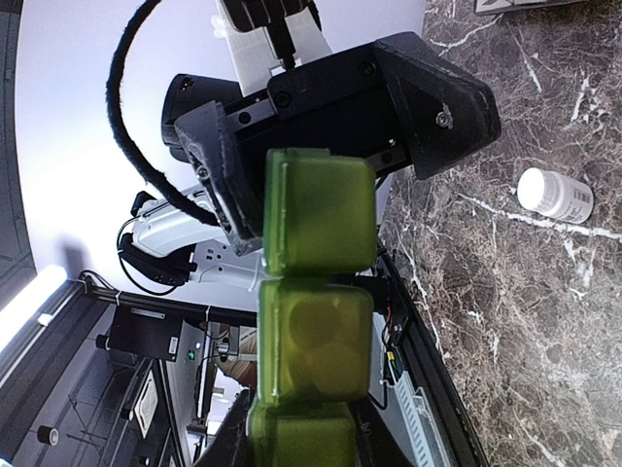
How far back from the lens is point (541,325), in m? A rough figure will do. Tell me briefly.
0.22 metres.

How far back from the lens is point (311,52), in m? A rough figure will do. Tell me briefly.
0.17 metres.

How far back from the lens is point (507,380), in m? A rough figure will do. Tell me briefly.
0.24 metres.

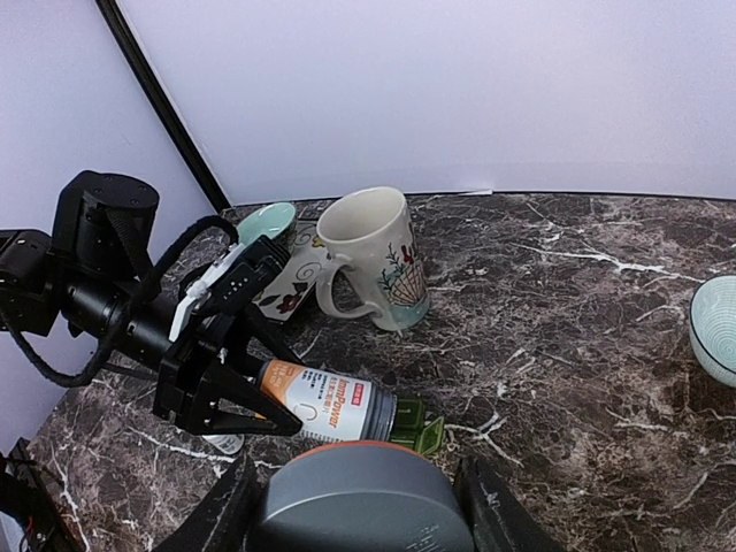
How far back from the lens is point (616,398), in m? A rough figure will do. Tell me briefly.
0.28 metres.

How far back from the lens is point (520,278), in m? A rough figure will do. Tell me briefly.
0.43 metres.

How far back from the lens is point (385,395), in m? A rough figure will do. Tell me briefly.
0.28 metres.

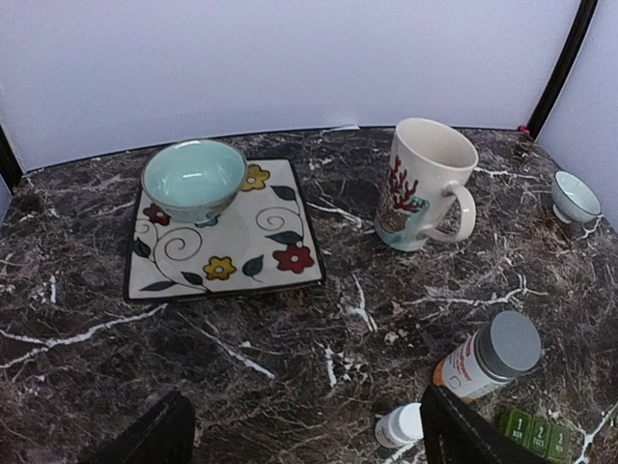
How far back from the lens is point (405,279), in m? A rough figure will do. Tell me briefly.
0.36 metres.

How far back from the lens is point (463,195), in m? A rough figure will do. Tell me briefly.
0.28 metres.

How far back from the lens is point (126,108), in m? A rough figure will do. Tell me briefly.
0.46 metres.

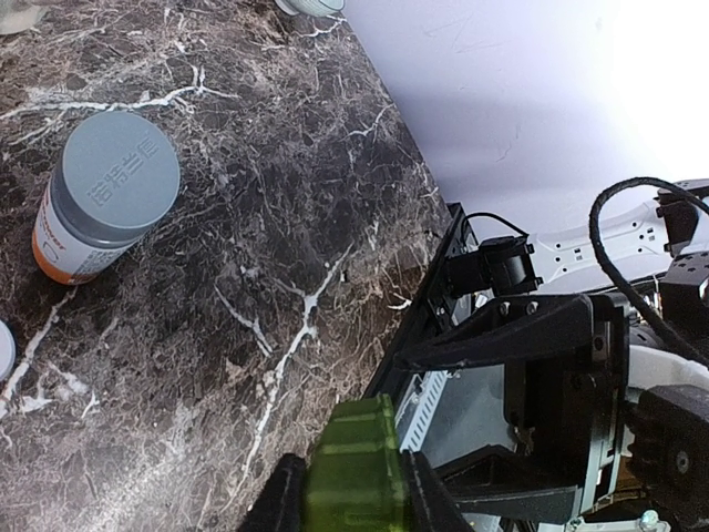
How far back from the lens is point (202,282), in m? A rough figure will do. Tell me briefly.
0.26 metres.

How far back from the lens is point (283,347), in m? A rough figure will do. Tell me briefly.
0.31 metres.

How far back from the lens is point (279,454), in m? A rough figure will do. Tell me briefly.
0.27 metres.

